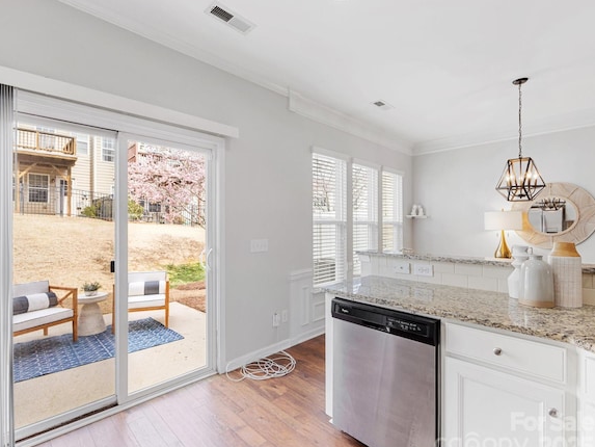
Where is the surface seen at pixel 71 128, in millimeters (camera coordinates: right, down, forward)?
(-1509, -632, 1989)

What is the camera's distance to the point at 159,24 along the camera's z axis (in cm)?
222

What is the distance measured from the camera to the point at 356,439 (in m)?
1.90

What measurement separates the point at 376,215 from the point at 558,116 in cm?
268

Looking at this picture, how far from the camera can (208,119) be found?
8.63 feet

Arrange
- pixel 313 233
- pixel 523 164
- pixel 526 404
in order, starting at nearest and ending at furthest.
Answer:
pixel 526 404
pixel 313 233
pixel 523 164

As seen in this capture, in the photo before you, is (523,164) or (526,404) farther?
(523,164)

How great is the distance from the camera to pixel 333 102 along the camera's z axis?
3.72 metres

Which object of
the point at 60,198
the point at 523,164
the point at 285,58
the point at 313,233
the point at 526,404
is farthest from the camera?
the point at 523,164

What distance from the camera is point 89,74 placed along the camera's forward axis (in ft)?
6.54

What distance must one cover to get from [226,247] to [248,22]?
1782mm

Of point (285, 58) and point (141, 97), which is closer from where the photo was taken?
point (141, 97)

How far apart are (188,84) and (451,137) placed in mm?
4441

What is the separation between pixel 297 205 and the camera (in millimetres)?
3477

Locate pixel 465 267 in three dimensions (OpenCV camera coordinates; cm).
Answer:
(113, 30, 213)

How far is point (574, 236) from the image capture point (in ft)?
13.8

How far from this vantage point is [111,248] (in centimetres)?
219

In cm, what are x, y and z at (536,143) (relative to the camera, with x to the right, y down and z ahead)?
(341, -114, 456)

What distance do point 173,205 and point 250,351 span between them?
157 centimetres

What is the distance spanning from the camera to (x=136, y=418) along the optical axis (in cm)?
209

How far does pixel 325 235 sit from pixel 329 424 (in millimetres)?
2195

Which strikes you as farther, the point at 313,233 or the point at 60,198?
the point at 313,233

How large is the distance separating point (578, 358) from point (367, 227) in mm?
3526
